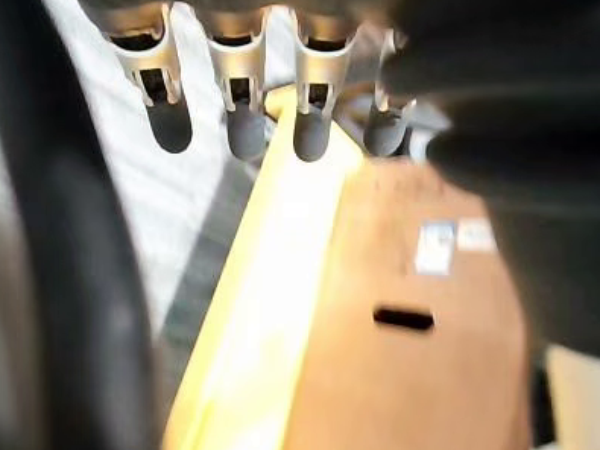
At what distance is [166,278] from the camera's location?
73.0cm

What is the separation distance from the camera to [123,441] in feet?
0.427

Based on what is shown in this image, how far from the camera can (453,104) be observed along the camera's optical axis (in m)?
0.071

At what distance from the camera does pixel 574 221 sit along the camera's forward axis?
0.213 ft

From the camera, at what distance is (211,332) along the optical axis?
629mm

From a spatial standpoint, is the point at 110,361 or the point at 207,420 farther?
the point at 207,420

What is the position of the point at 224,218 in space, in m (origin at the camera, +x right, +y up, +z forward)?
(-0.135, 0.011, 0.812)

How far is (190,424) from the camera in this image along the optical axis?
56.9cm

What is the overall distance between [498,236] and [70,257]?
0.103 meters

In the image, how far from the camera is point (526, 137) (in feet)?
0.214

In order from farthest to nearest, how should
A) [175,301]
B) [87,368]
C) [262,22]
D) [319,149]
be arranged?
[175,301] > [319,149] > [262,22] > [87,368]

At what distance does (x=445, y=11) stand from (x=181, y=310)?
737 mm

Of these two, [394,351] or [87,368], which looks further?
[394,351]

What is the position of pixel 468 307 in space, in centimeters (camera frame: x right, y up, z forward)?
(20.1, -9.9, 55.7)

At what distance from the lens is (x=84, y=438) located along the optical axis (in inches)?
4.62

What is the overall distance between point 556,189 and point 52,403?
113 mm

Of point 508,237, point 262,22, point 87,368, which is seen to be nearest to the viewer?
point 508,237

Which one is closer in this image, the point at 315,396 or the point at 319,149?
the point at 319,149

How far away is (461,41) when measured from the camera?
2.48 inches

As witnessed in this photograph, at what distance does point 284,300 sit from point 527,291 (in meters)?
0.567

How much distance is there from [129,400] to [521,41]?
0.399 feet

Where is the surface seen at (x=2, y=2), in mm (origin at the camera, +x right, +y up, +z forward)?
(-60, 45, 91)
